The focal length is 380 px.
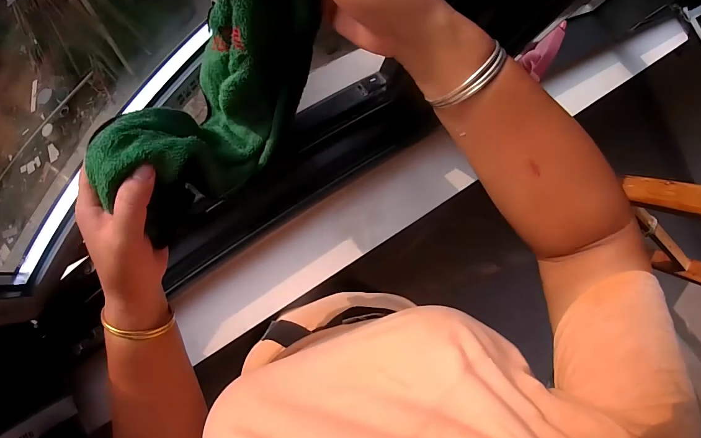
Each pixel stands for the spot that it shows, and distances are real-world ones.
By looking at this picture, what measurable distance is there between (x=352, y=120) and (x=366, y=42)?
0.23 meters

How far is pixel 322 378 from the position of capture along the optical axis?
9.92 inches

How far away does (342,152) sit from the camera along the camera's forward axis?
1.574 ft

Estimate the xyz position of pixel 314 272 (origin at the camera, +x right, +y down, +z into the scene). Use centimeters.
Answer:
(-4.8, 7.1, 50.4)

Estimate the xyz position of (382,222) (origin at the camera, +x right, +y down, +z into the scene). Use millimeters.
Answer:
(44, 4, 531)

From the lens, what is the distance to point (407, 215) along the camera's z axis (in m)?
0.54

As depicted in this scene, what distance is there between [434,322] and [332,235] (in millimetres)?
266

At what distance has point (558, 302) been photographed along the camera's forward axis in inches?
10.57

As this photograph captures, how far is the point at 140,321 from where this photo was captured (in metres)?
0.24

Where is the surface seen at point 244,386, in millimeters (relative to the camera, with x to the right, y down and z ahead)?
(-82, 129, 267)

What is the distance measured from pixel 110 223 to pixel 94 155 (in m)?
0.05

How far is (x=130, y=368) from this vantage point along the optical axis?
0.25m

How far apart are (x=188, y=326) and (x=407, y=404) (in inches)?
13.75

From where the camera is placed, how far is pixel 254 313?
487 mm

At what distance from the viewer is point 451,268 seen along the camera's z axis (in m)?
2.36

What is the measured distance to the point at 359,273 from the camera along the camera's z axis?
235.6 centimetres
